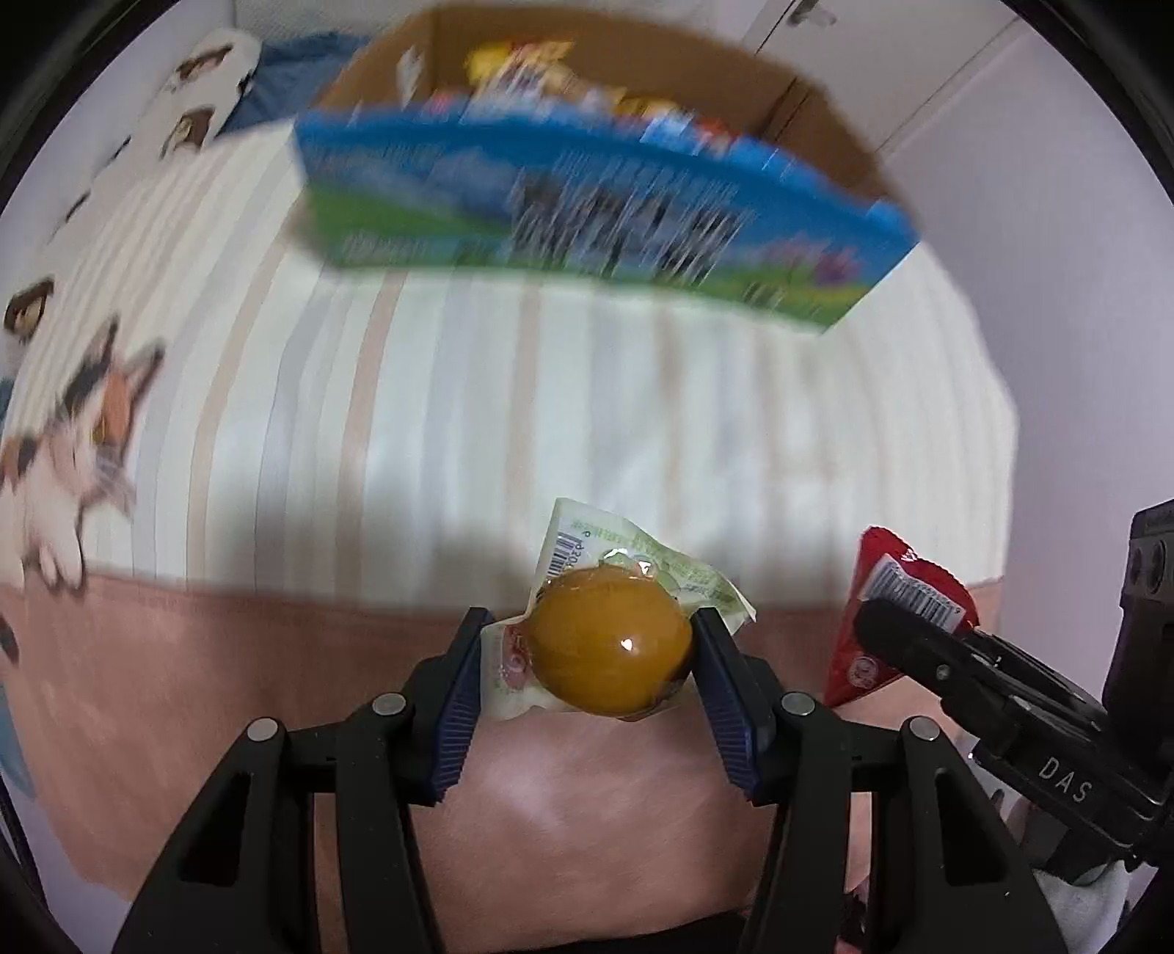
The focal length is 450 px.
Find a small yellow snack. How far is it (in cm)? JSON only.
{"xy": [609, 641], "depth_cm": 9.8}
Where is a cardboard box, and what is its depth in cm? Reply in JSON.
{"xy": [405, 183], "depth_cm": 17.1}
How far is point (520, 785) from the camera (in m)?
0.211
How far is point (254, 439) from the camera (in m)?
0.196
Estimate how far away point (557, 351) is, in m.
0.249
